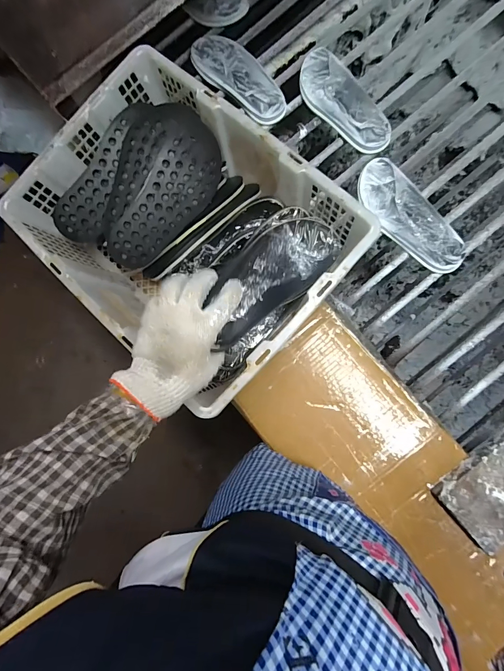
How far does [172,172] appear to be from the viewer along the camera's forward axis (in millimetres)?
524

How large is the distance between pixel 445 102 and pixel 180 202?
1007mm

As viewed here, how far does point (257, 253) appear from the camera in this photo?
0.449 m

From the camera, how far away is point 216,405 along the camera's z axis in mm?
438

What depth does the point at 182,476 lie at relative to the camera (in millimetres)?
1352

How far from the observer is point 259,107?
0.696 metres

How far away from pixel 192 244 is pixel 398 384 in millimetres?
430

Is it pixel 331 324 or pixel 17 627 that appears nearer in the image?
pixel 17 627

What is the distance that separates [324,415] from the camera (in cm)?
57.6

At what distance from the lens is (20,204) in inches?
21.53

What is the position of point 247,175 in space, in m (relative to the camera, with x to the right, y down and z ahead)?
(-0.009, -0.292, 0.609)

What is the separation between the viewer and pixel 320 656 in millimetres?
184

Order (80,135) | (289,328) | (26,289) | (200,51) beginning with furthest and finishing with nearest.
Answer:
(26,289) > (200,51) > (80,135) > (289,328)

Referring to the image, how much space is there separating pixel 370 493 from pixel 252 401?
0.244 m

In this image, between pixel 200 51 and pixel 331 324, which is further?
pixel 200 51

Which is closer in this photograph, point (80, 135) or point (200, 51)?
point (80, 135)

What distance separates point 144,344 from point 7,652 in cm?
27.3

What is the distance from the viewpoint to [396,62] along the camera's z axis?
36.78 inches

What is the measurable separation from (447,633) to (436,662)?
5.9 cm

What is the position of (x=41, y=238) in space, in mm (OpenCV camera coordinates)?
(-344, -159, 549)

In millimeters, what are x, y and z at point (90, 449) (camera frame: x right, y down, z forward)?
(-148, 105, 307)

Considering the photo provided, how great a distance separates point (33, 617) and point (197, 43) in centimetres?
96.2

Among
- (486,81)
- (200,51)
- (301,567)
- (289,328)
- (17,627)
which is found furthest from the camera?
(486,81)
